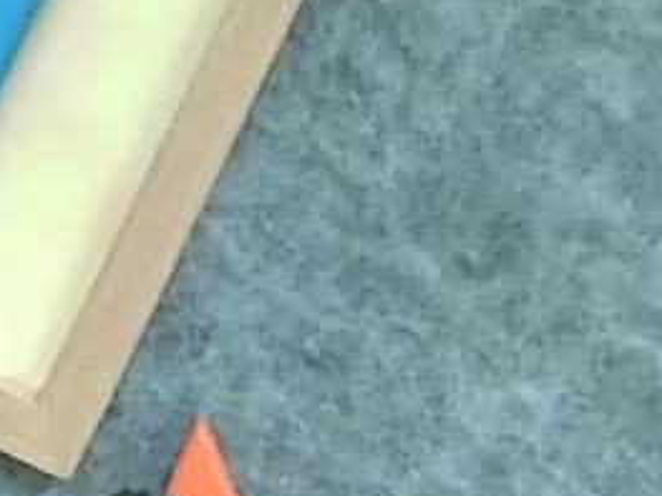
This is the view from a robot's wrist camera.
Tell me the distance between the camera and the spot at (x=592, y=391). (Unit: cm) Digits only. 19.5
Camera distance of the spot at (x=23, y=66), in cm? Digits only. 18.5
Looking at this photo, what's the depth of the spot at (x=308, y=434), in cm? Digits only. 19.2
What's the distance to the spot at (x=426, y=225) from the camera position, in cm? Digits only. 19.2
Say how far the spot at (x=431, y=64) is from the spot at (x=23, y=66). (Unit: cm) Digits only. 6.7
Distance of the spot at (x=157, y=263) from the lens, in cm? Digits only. 18.6
